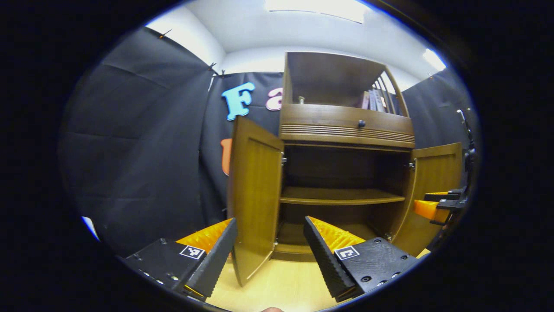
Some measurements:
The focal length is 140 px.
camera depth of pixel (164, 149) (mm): 566
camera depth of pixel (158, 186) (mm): 510
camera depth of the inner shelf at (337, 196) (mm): 475
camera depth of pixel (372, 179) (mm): 675
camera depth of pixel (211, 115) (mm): 882
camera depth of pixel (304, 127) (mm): 420
